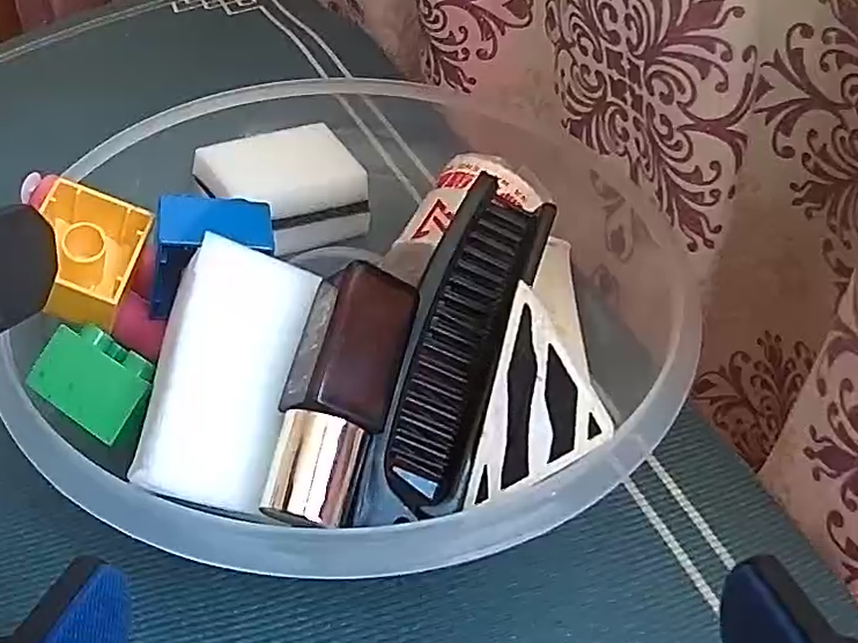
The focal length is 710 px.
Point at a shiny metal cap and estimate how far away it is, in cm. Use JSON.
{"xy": [318, 457], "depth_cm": 15.3}
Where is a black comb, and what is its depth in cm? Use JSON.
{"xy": [492, 249], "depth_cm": 18.6}
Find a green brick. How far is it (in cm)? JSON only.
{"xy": [100, 384], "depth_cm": 16.9}
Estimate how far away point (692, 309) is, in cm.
20.6
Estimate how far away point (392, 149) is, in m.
0.300
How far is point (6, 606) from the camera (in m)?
0.174
